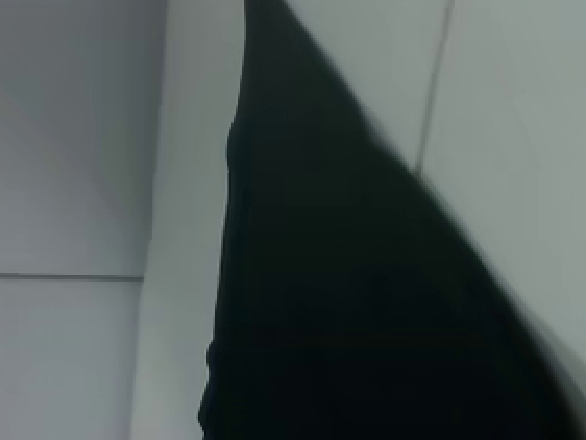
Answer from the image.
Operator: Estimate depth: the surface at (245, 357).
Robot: 654 mm
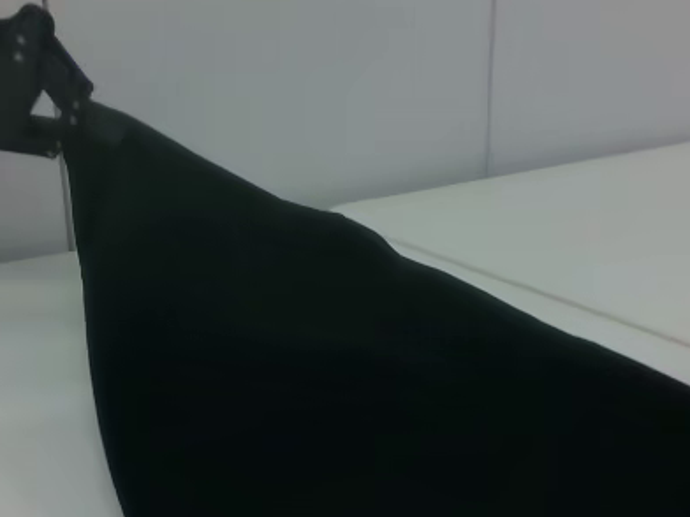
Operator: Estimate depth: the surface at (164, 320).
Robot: 550 mm
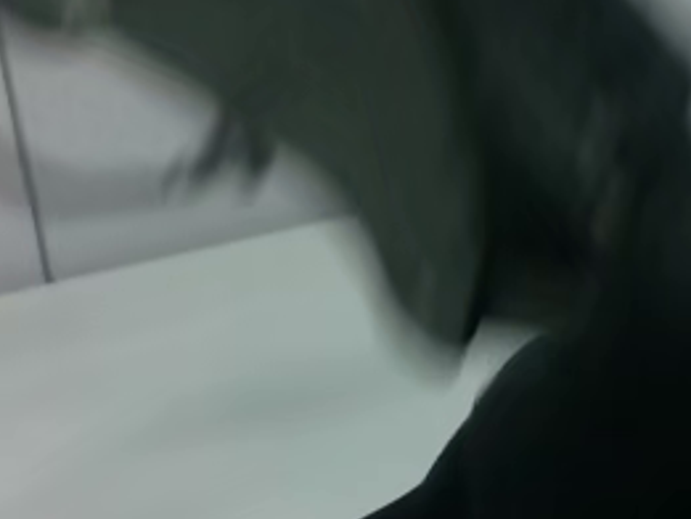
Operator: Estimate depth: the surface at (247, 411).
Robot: 576 mm
